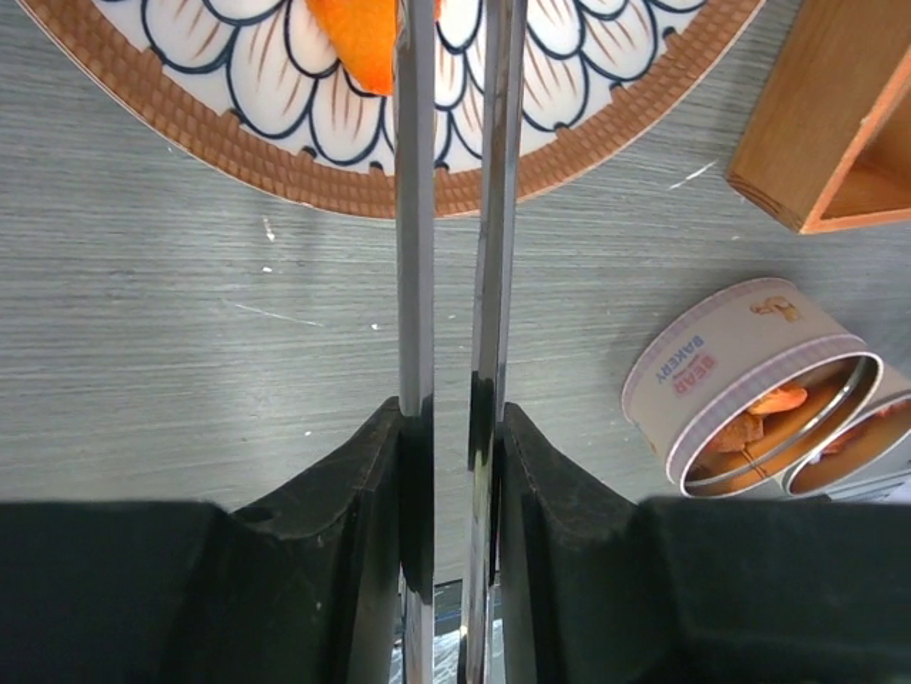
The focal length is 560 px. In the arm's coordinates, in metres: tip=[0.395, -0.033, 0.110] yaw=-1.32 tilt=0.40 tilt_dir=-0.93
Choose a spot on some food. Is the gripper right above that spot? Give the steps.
Food: pixel (359, 27)
Where the gripper would land: (362, 233)
Error right in the image ~ -0.001 m
Error up in the image ~ 0.078 m
Image right, in the arm's axes = (cos(yaw), sin(yaw)) = (cos(-1.32), sin(-1.32)) = (0.248, -0.969)
Image up, in the arm's axes = (-sin(yaw), cos(yaw)) = (0.969, 0.248)
Move = error right * image right + error up * image up = -0.001 * (0.248, -0.969) + 0.078 * (0.969, 0.248) = (0.075, 0.020) m
New position = tip + move = (0.395, -0.033) + (0.075, 0.020) = (0.470, -0.013) m
Distance to move = sqrt(0.075**2 + 0.020**2) = 0.078 m
Lined up (within 0.02 m)? 0.078 >= 0.02, so no
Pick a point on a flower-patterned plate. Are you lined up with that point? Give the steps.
Flower-patterned plate: pixel (238, 79)
Where the gripper would land: (362, 233)
Error right in the image ~ -0.032 m
Error up in the image ~ 0.067 m
Image right, in the arm's axes = (cos(yaw), sin(yaw)) = (cos(-1.32), sin(-1.32)) = (0.248, -0.969)
Image up, in the arm's axes = (-sin(yaw), cos(yaw)) = (0.969, 0.248)
Move = error right * image right + error up * image up = -0.032 * (0.248, -0.969) + 0.067 * (0.969, 0.248) = (0.057, 0.048) m
New position = tip + move = (0.395, -0.033) + (0.057, 0.048) = (0.452, 0.015) m
Distance to move = sqrt(0.057**2 + 0.048**2) = 0.075 m
Lined up (within 0.02 m)? 0.075 >= 0.02, so no
